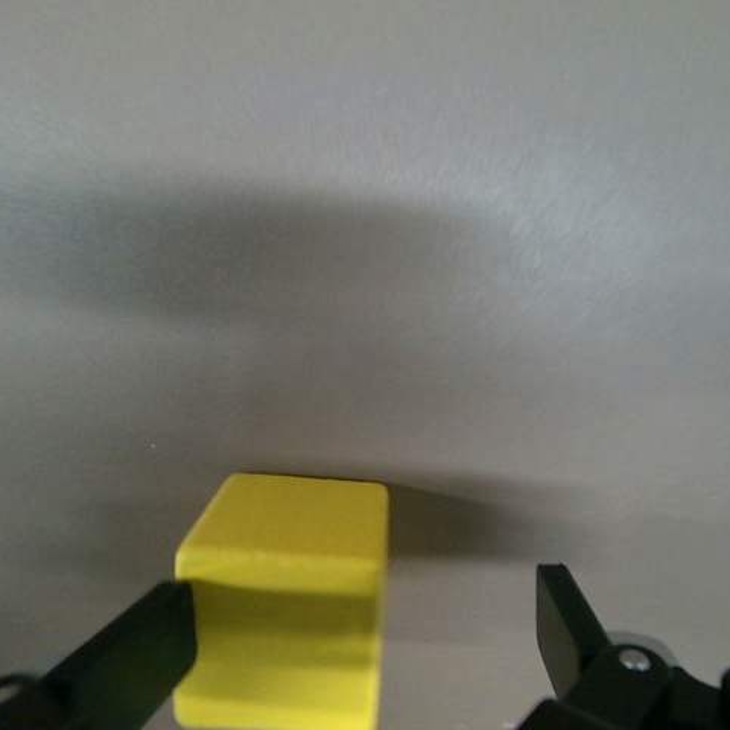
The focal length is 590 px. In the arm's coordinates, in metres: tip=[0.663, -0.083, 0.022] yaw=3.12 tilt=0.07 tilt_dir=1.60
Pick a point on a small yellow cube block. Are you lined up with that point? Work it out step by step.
Small yellow cube block: at (283, 596)
Where the gripper would land: (365, 581)
Offset right in the picture ≈ -0.017 m
Offset up in the picture ≈ 0.011 m (as if seen from straight overhead; perspective puts the point's pixel below the landing spot)
Picture right, in the arm's axes = (cos(yaw), sin(yaw)) = (cos(3.12), sin(3.12)) = (-1.000, 0.022)
Picture up, in the arm's axes = (-sin(yaw), cos(yaw)) = (-0.022, -1.000)
Move = offset right × picture right + offset up × picture up = -0.017 × (-1.000, 0.022) + 0.011 × (-0.022, -1.000) = (0.017, -0.011) m
New position = tip + move = (0.663, -0.083) + (0.017, -0.011) = (0.680, -0.094) m
Length of the move = √(0.017² + (-0.011)²) = 0.02025 m
Lined up (within 0.02 m)? 0.02025 ≥ 0.02, so no
